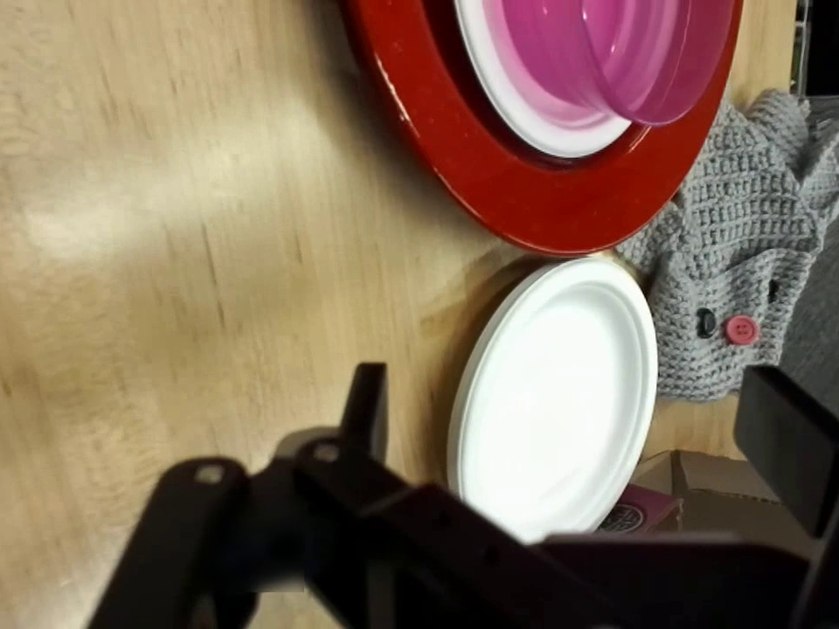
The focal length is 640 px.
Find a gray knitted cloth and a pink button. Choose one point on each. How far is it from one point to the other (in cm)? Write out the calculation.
Gray knitted cloth: pixel (744, 218), depth: about 37.3 cm
Pink button: pixel (741, 329), depth: about 37.4 cm
Difference in the image plane: about 6.5 cm
Depth difference = 37.4 - 37.3 = 0.1 cm
Total distance = sqrt(difference in the image plane^2 + depth difference^2) = sqrt(6.5^2 + 0.1^2) = 6.5 cm
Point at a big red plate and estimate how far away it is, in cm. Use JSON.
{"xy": [533, 206], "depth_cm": 25.6}
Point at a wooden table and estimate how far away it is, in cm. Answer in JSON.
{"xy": [149, 307], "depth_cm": 18.6}
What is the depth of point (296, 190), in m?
0.210
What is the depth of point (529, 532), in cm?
31.5
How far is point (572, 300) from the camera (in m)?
0.303
